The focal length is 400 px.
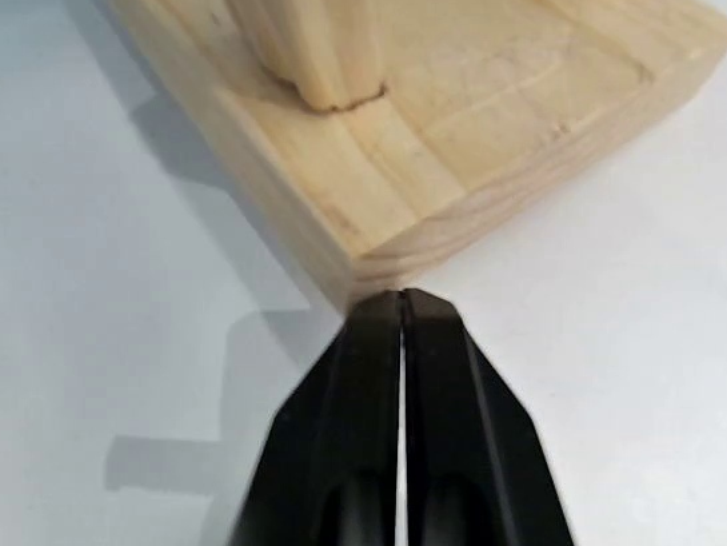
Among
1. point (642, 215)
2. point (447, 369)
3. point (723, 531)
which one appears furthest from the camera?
point (642, 215)

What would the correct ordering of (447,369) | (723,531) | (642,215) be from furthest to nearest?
(642,215) → (723,531) → (447,369)

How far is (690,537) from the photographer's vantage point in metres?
0.093

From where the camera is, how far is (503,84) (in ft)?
0.361

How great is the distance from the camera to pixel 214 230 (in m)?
0.151

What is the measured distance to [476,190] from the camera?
93 mm

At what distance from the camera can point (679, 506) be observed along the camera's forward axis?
0.096 metres

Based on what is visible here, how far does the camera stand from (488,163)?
9.5 cm

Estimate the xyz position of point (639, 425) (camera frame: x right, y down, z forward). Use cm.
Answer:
(7.5, 4.2, 10.5)

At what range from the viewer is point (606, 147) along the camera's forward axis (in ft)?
0.412

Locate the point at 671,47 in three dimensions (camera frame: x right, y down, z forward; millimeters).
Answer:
(93, -68, 119)

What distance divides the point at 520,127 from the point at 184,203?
0.121 m

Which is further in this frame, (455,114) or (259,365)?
(259,365)

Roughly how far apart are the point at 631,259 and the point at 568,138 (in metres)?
0.045

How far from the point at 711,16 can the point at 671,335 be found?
106 mm

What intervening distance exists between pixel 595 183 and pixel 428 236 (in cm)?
7.2

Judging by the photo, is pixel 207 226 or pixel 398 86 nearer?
pixel 398 86

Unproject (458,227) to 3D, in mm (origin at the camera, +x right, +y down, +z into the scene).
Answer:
(25, -12, 103)

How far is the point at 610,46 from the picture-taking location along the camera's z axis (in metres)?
0.119

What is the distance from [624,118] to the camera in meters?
0.116

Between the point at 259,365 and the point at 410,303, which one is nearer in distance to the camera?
the point at 410,303

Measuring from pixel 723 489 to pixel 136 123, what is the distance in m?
0.235

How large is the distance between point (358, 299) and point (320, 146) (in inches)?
1.45
